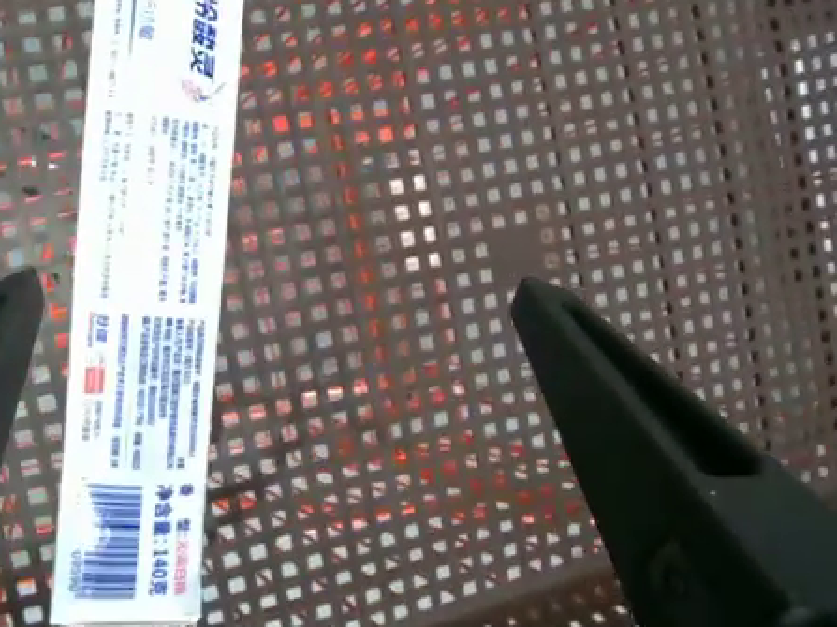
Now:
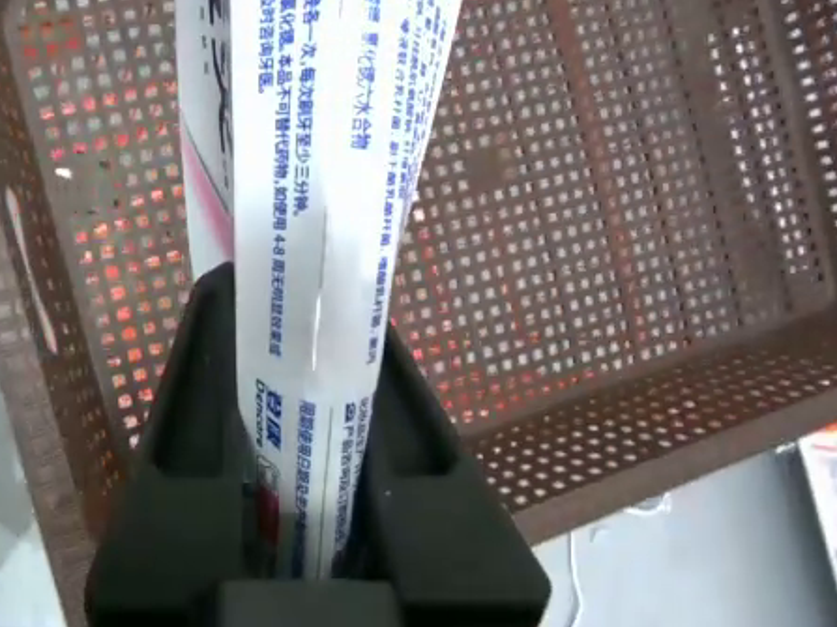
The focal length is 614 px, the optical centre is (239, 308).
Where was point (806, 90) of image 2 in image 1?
out of view
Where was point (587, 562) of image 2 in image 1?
hidden
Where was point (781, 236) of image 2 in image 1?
out of view
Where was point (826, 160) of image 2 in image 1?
out of view
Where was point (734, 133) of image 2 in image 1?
out of view
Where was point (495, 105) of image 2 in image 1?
[539, 167]
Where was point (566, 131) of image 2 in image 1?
[632, 206]
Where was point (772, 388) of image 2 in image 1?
out of view
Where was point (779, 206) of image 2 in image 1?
out of view
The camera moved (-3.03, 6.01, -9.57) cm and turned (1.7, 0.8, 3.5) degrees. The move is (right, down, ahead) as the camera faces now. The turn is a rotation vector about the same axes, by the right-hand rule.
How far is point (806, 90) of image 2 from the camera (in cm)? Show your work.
Match in image 1: out of view, so can't triangulate
Depth ≈ 39.6 cm
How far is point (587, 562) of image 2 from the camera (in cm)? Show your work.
Match in image 1: hidden, so can't triangulate
Depth ≈ 118.0 cm
